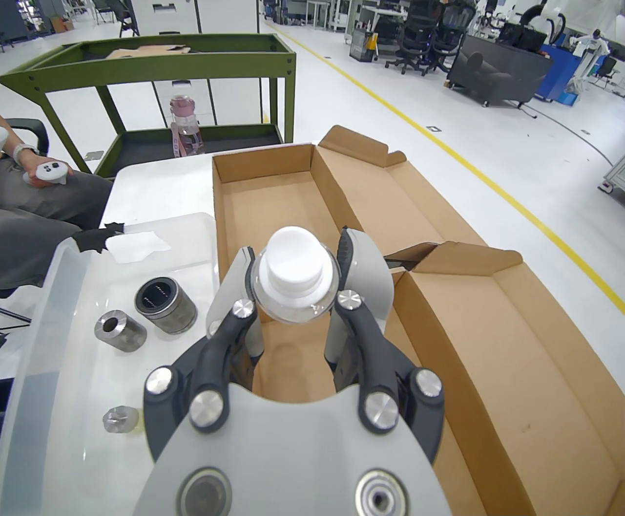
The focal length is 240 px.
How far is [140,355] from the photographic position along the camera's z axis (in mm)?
298

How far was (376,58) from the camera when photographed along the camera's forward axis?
3.989 m

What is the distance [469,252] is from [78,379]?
54.8 cm

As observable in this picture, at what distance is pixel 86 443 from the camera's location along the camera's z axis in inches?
9.33

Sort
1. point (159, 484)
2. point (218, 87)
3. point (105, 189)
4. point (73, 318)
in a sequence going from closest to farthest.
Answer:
point (159, 484) → point (73, 318) → point (105, 189) → point (218, 87)

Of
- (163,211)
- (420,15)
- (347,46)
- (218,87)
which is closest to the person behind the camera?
(163,211)

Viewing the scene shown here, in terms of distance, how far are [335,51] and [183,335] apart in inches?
218.17

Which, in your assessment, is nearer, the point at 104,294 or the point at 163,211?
the point at 104,294

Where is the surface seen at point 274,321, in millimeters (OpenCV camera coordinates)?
(-43, 102, 326)

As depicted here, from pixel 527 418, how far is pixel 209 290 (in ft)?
1.379

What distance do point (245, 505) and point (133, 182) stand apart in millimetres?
643

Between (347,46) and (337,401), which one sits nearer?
(337,401)

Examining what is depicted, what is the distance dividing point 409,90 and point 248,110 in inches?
94.53

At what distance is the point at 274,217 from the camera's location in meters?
0.452

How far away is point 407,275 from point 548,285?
1.379m

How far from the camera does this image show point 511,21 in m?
2.411

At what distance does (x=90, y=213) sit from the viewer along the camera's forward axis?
2.078 feet

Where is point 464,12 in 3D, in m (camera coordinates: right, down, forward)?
(2.264, -3.316, 2.926)

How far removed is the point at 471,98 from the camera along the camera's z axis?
9.996ft

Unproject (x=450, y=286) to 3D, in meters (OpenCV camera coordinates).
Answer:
(0.205, 0.053, 0.318)

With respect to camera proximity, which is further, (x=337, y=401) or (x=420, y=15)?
(x=420, y=15)

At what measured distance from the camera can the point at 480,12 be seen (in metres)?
2.936

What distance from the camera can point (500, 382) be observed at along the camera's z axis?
0.237 m
